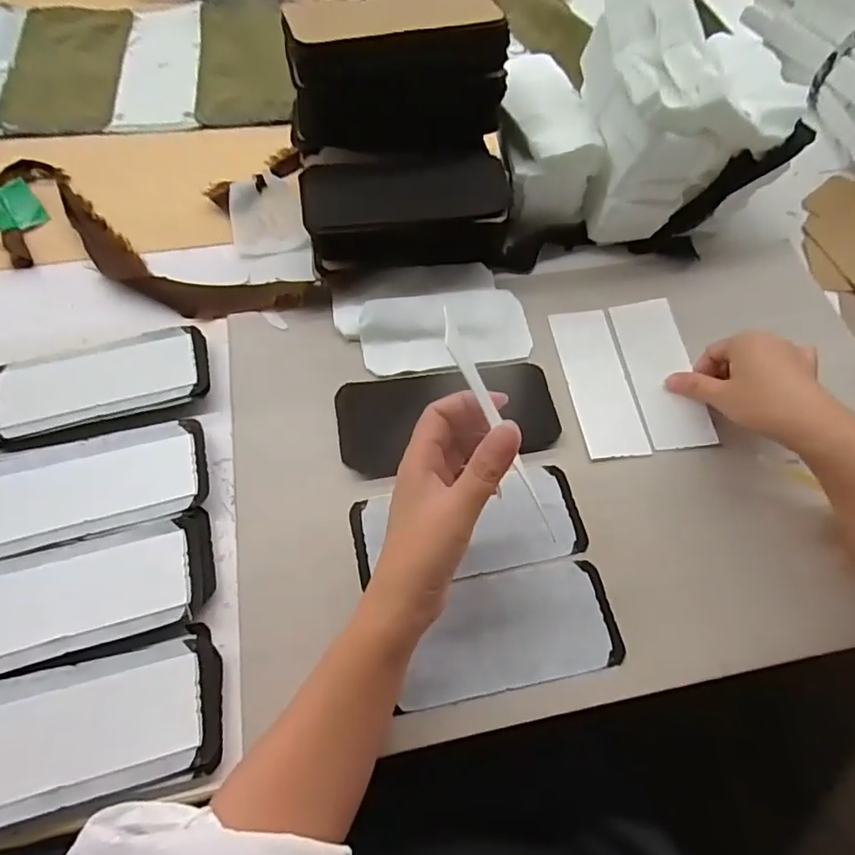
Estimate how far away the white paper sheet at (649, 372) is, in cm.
47.2
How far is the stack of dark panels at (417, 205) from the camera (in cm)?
51.0
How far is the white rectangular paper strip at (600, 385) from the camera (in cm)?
47.6
